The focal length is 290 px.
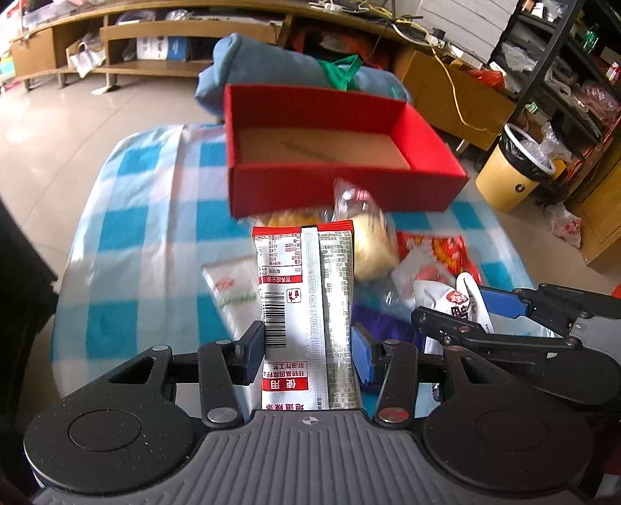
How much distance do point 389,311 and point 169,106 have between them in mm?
975

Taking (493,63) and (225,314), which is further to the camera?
(493,63)

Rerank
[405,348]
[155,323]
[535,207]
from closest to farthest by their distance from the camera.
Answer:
[405,348] → [155,323] → [535,207]

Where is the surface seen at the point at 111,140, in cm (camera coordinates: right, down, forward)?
(-59.9, -36.5, 66.7)

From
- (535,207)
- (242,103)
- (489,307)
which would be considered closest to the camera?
(489,307)

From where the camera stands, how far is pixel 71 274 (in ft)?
0.72

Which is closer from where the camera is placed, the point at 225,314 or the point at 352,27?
the point at 225,314

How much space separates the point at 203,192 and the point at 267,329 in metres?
0.21

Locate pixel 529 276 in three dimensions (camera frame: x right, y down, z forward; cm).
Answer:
(33.1, 2.2, 34.8)

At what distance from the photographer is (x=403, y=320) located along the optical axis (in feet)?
0.80

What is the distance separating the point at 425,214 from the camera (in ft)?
1.15

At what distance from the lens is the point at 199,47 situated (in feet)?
2.55

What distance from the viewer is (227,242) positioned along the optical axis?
0.883 ft

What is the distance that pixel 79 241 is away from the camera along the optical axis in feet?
0.78

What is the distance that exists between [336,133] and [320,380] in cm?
37.2

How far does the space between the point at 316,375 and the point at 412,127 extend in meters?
0.40

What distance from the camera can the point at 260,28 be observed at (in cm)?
63.1

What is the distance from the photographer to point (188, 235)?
0.26 meters

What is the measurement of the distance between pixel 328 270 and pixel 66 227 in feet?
2.20

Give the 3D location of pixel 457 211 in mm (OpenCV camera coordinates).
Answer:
(211, -73, 374)

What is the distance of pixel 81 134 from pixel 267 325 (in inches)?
39.38

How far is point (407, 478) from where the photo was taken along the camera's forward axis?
0.04 metres

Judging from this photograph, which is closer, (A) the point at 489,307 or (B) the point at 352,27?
(A) the point at 489,307
